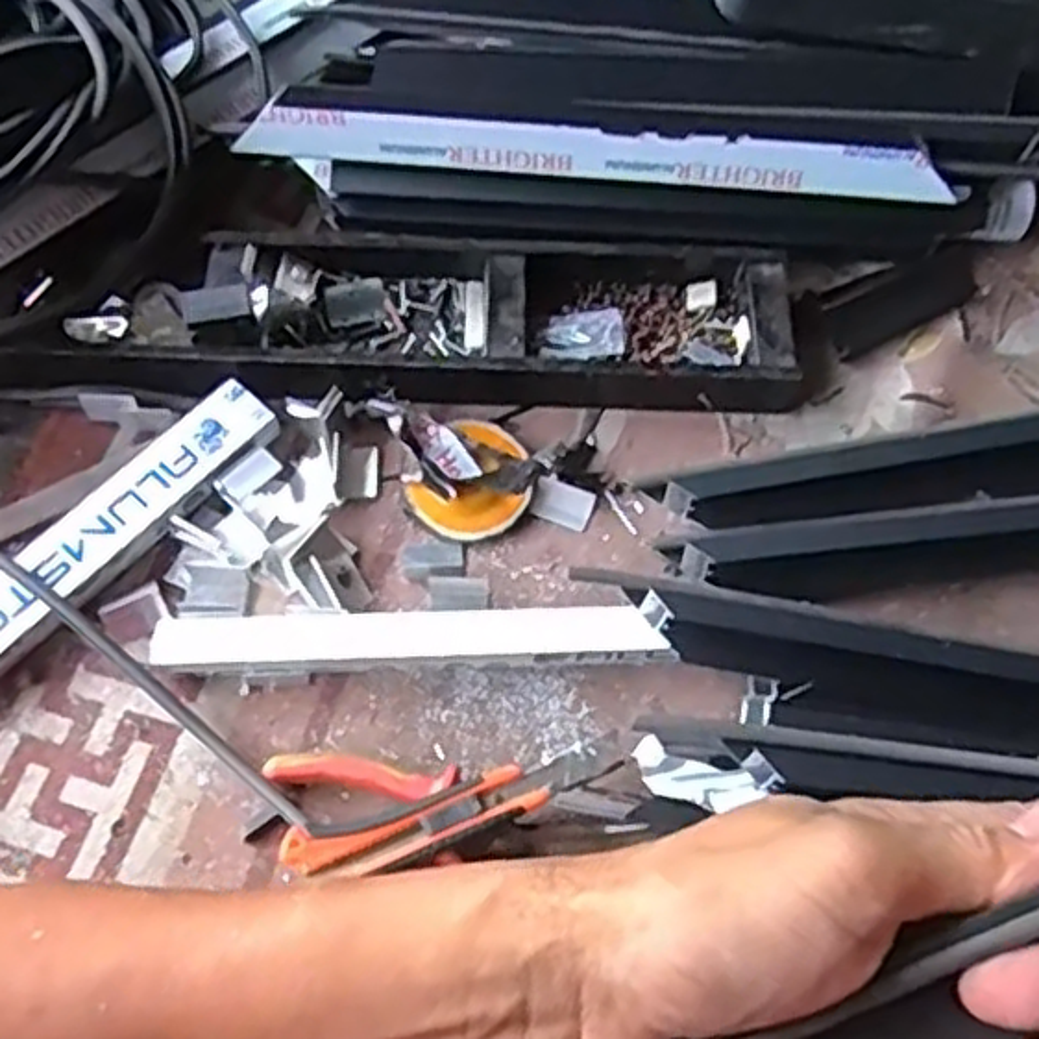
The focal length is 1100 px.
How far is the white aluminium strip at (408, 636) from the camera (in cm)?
63.5
